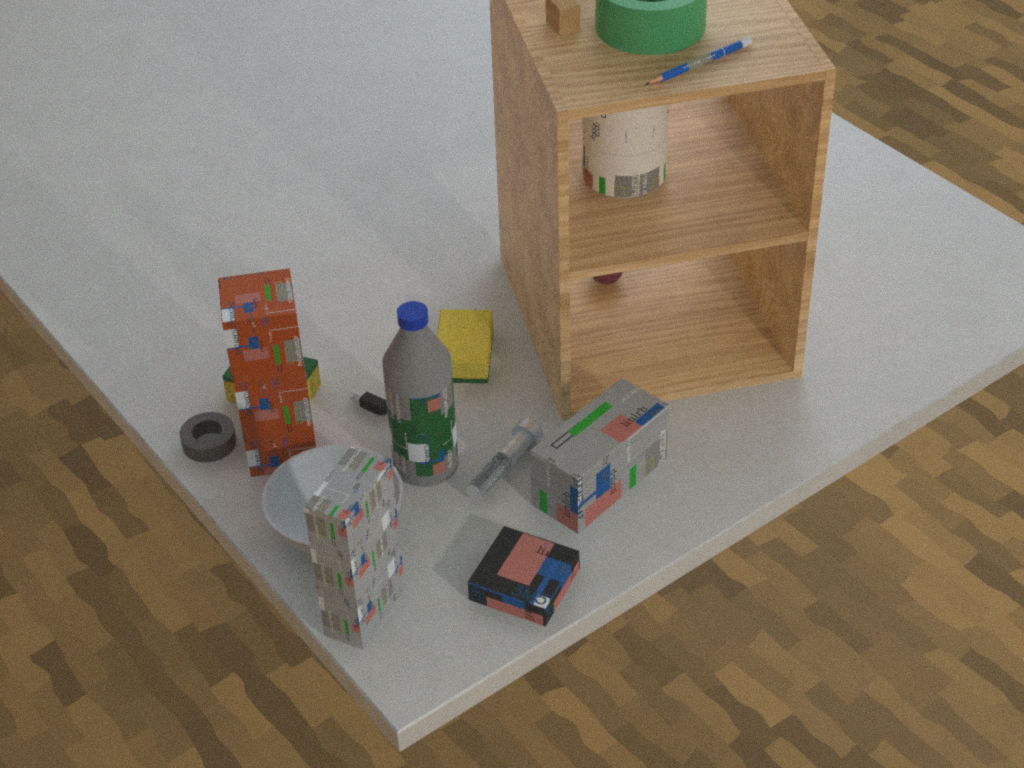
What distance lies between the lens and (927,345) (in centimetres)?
187.8

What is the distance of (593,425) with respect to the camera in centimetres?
168.6

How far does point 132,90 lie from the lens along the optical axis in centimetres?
232.1

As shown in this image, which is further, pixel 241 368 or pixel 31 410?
pixel 31 410

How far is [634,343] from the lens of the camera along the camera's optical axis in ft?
6.17

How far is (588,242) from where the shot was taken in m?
1.71

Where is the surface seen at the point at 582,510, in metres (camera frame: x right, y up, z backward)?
(0.069, -0.124, -1.667)

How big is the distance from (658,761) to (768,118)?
1.06 meters

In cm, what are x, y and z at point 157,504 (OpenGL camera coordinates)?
(-59.7, -20.3, -285.4)

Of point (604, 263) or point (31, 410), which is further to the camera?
point (31, 410)

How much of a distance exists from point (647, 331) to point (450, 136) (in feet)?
1.56

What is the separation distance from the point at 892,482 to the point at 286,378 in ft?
4.78

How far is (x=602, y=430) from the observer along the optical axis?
5.511 ft

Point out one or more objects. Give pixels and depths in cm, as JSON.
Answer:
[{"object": "box", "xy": [355, 546], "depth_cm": 150.0}, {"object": "pen", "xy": [701, 60], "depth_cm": 159.4}]

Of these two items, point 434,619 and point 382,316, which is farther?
point 382,316

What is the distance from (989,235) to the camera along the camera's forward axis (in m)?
2.02

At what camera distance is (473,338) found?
1.86m

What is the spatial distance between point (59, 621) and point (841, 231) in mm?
1392
